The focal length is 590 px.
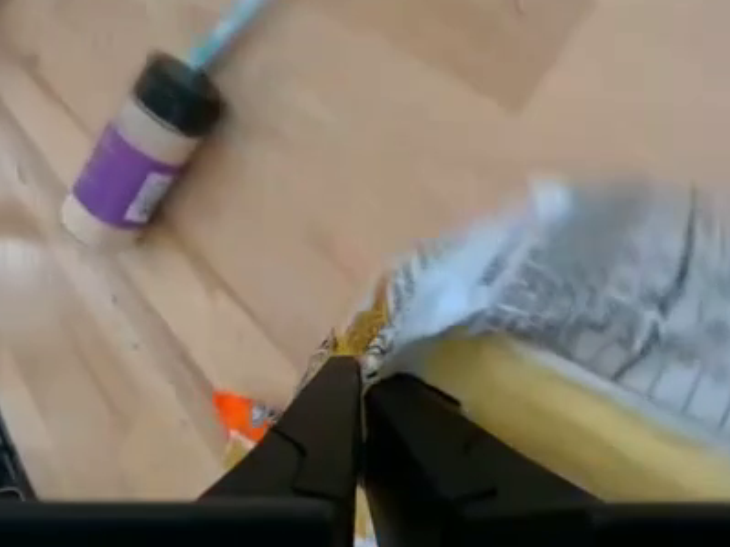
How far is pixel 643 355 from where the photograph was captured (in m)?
0.179

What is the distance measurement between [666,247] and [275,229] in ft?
0.560

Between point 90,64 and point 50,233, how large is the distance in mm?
129

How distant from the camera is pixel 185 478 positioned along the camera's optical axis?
307 millimetres

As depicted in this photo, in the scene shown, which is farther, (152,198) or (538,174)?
(152,198)

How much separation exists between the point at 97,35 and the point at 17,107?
4.98 inches

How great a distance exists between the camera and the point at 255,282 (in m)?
0.296

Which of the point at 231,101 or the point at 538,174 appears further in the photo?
the point at 231,101

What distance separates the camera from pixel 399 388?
89 millimetres

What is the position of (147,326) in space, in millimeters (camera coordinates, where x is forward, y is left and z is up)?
(342, 131, -32)

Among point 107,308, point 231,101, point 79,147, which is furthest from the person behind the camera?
point 79,147

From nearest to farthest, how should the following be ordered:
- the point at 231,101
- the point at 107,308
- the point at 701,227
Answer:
the point at 701,227, the point at 231,101, the point at 107,308

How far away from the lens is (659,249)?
0.190 meters

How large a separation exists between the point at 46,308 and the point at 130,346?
11.4 cm

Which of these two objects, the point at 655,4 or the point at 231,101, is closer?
the point at 655,4

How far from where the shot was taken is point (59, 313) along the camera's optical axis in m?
0.402

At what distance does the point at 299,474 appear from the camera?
6.2cm

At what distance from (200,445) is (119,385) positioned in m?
0.083

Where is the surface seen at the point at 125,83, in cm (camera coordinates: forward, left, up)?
(38.9, 16.4, 13.0)

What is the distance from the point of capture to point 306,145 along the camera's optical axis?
0.287 meters

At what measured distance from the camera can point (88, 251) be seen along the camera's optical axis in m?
0.390

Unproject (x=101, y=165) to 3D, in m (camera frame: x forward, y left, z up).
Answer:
(0.310, 0.145, 0.059)

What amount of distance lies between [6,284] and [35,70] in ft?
0.600
